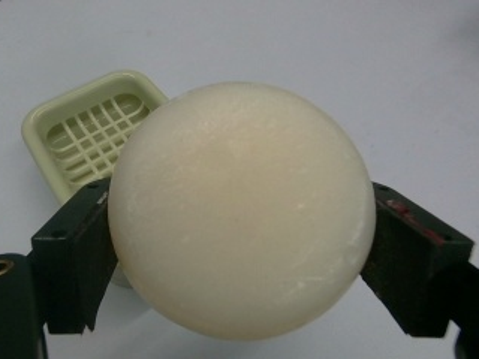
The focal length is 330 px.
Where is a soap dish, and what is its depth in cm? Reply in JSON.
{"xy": [81, 127], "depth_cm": 20.9}
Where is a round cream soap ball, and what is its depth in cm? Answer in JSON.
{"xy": [241, 210], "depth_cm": 7.0}
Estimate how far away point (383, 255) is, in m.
0.078
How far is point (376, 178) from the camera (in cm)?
21.4
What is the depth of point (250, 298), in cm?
6.5
